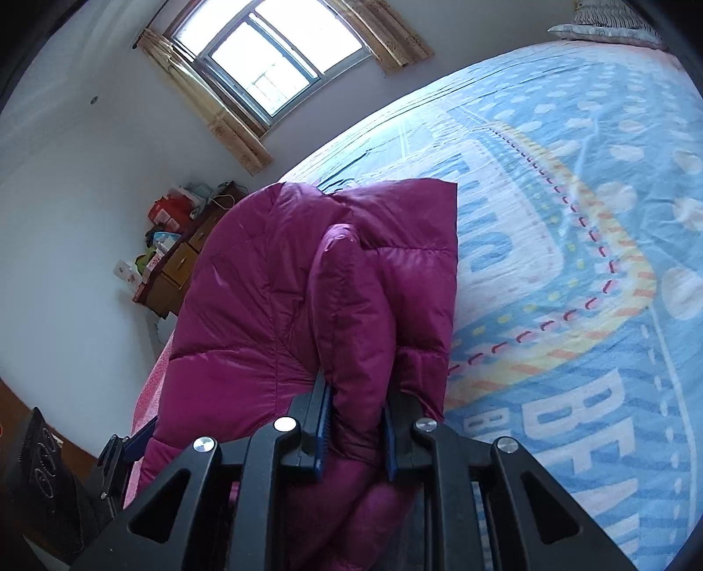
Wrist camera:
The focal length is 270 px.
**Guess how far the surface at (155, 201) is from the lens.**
159 centimetres

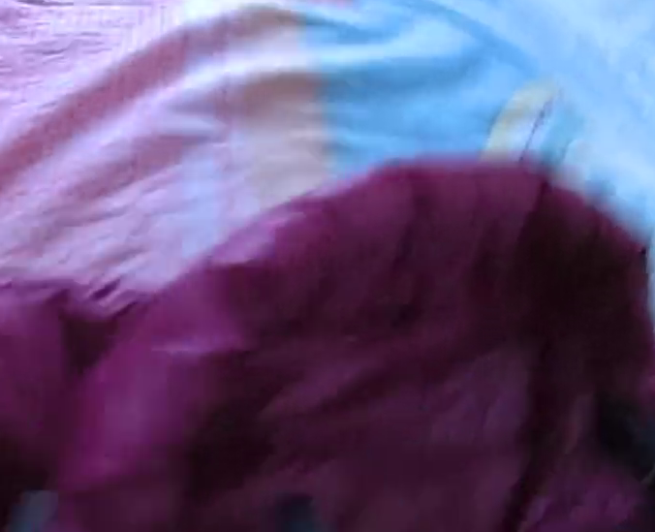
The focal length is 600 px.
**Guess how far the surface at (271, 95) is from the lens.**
28 centimetres

